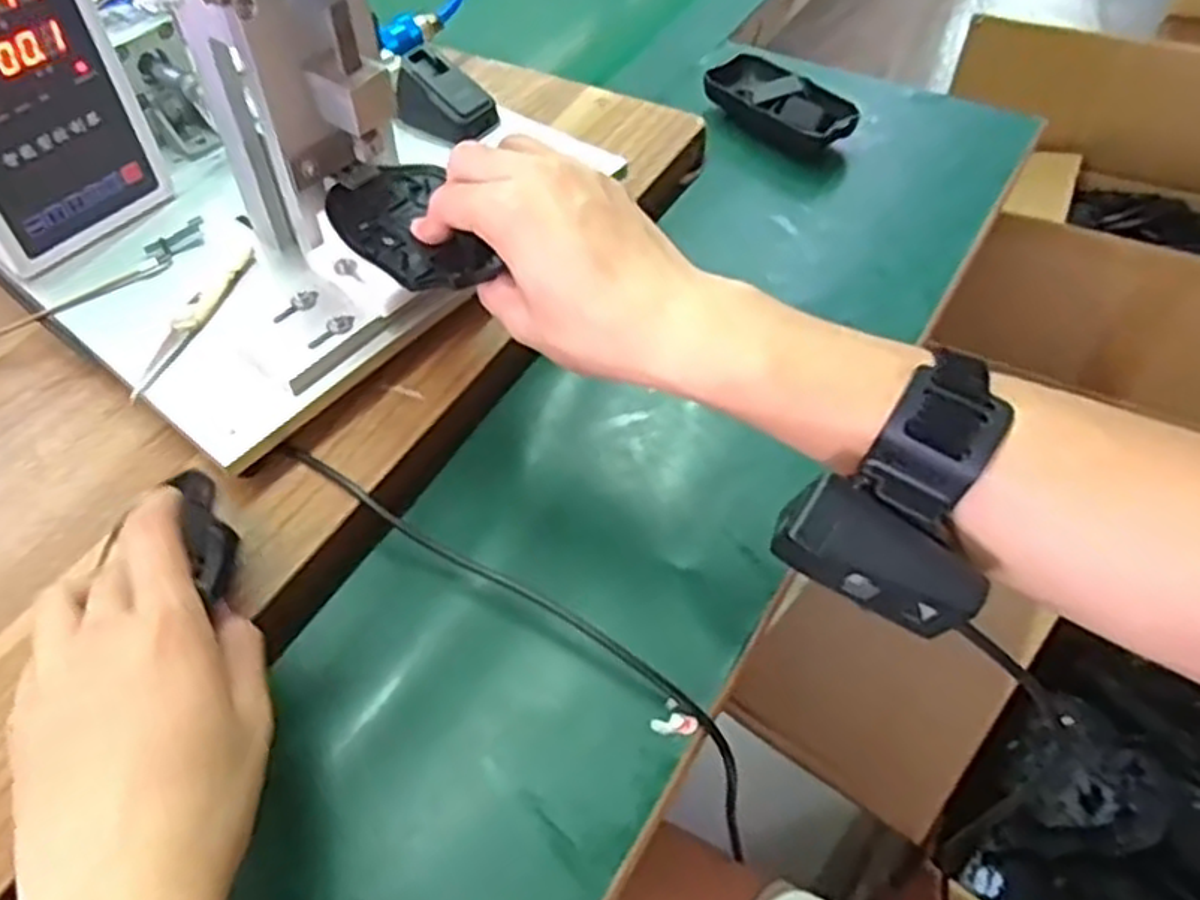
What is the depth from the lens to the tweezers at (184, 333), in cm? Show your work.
Opposite edges: (252, 250), (129, 397)
True size across the view: about 10.3 cm
Apparent size = sqrt((252 - 129)^2 + (397 - 250)^2) = 192 px
Focal length: about 900 px
Depth = focal length * true size / apparent size = 900 * 10.3 / 192 = 48.3 cm
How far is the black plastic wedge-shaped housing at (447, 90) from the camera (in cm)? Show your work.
Opposite edges: (400, 60), (494, 127)
True size across the view: about 7.4 cm
Apparent size = sqrt((494 - 400)^2 + (127 - 60)^2) = 115 px
Depth = focal length * true size / apparent size = 900 * 7.4 / 115 = 57.9 cm
